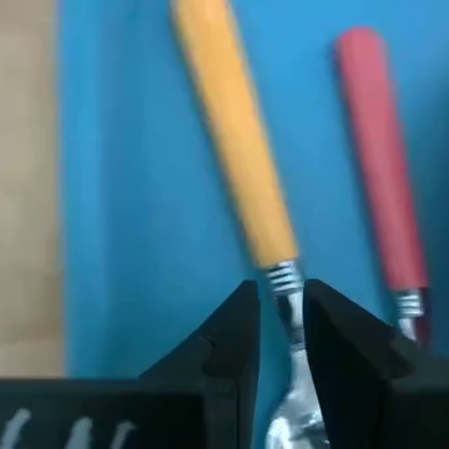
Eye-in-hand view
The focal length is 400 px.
Question: Looking at the picture, what's the actual width of the handle at (361, 48)?
Answer: 1.5 cm.

Question: Roughly how long would you say the handle at (361, 48) is?
Answer: 9.3 cm.

Question: From this vantage point, how far off is the handle at (361, 48)?
Answer: 14.3 cm.

